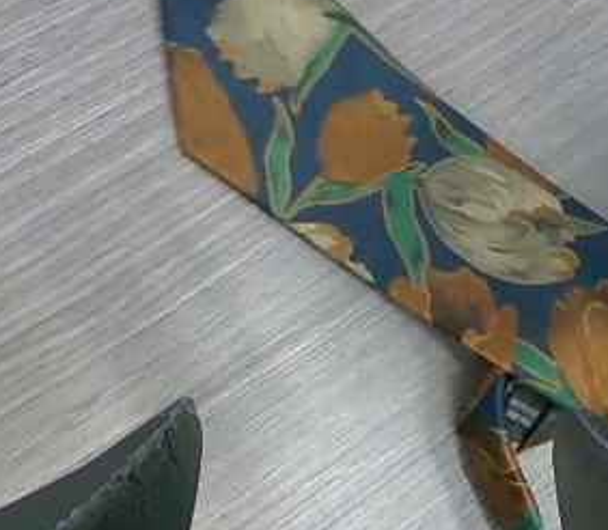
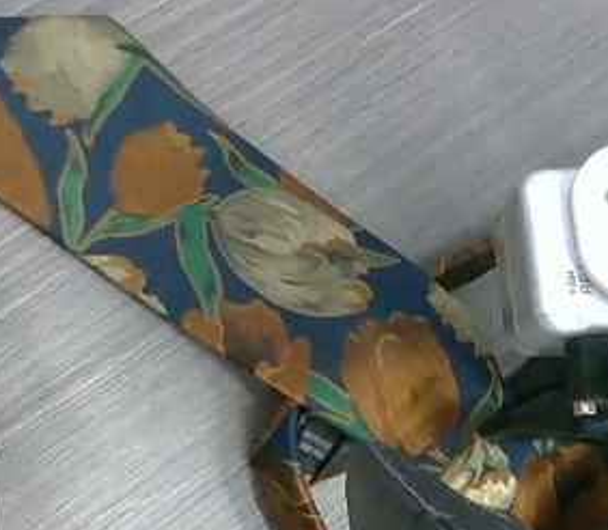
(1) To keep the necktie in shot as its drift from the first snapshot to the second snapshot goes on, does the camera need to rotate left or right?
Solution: left
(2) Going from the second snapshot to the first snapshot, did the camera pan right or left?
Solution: left
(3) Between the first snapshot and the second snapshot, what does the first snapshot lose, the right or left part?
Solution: right
